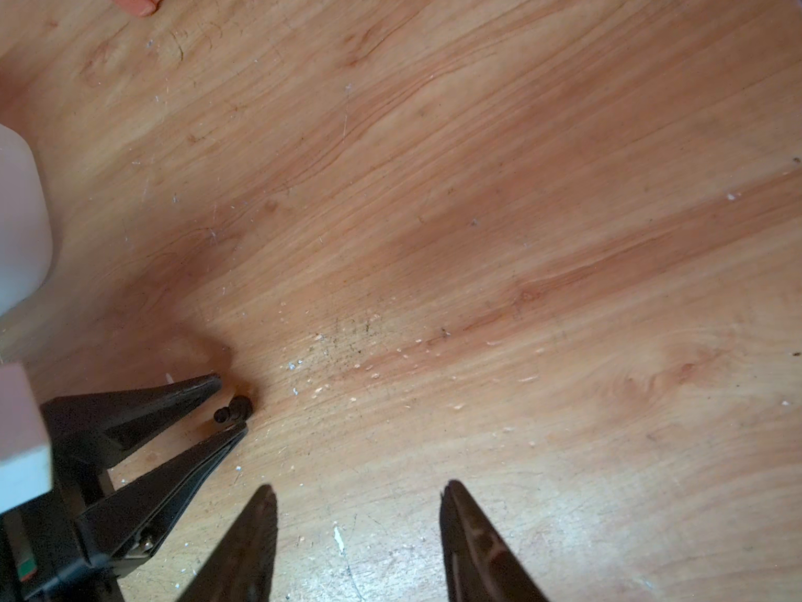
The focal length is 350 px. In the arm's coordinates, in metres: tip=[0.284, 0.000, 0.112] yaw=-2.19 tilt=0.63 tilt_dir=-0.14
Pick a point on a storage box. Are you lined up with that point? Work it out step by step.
Storage box: pixel (1, 223)
Where the gripper would land if it went straight down: (423, 418)
Offset right in the picture ≈ -0.289 m
Offset up in the picture ≈ 0.112 m
Picture right, in the arm's axes = (cos(yaw), sin(yaw)) = (cos(-2.19), sin(-2.19)) = (-0.580, -0.814)
Picture up, in the arm's axes = (-sin(yaw), cos(yaw)) = (0.814, -0.580)
Move = offset right × picture right + offset up × picture up = -0.289 × (-0.580, -0.814) + 0.112 × (0.814, -0.580) = (0.259, 0.170) m
Goal = tip + move = (0.284, 0.000) + (0.259, 0.170) = (0.543, 0.170) m
Distance to move = √(0.259² + 0.170²) = 0.310 m
Lined up (within 0.02 m)? 0.310 ≥ 0.02, so no
